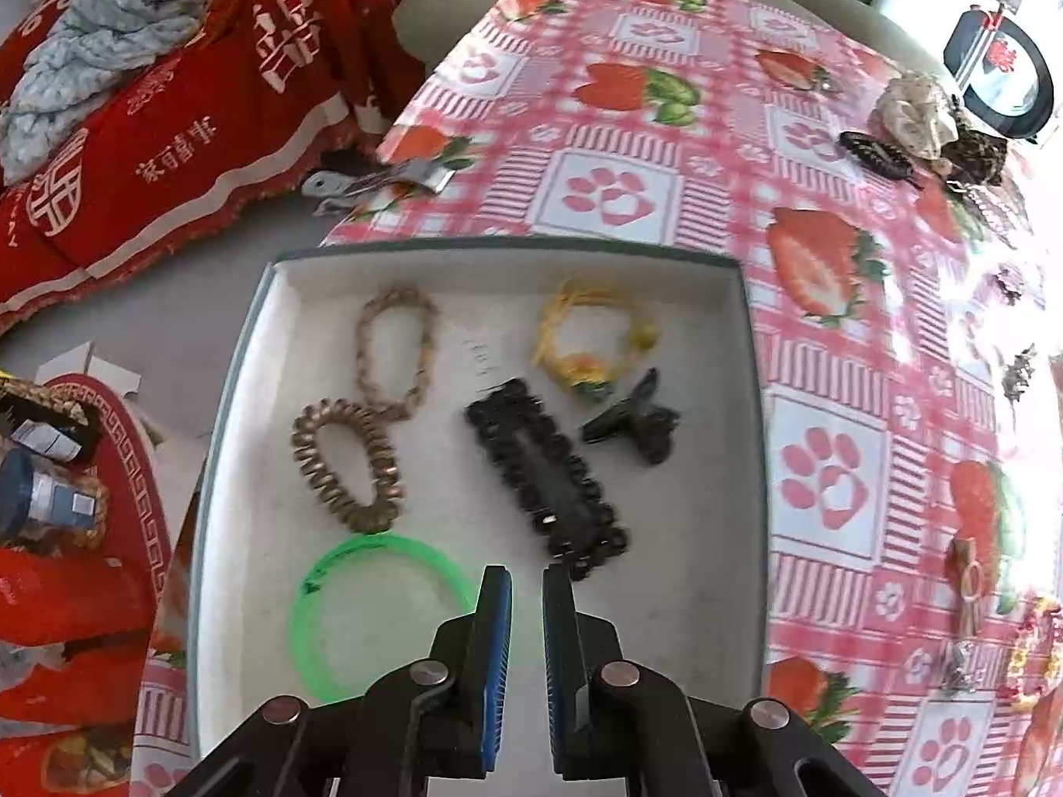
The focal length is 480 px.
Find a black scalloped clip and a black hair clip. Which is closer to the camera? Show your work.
Black scalloped clip: at (548, 470), depth ≈ 17.8 cm
Black hair clip: at (875, 150), depth ≈ 22.5 cm
Compare the depths: 17.8 < 22.5
Closer to the camera: black scalloped clip
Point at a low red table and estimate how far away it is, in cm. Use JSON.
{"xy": [133, 489], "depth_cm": 41.4}
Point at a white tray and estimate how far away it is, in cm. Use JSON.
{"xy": [750, 407], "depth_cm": 16.3}
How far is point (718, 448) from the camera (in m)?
0.184
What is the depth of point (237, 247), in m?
0.887
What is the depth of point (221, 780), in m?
0.047
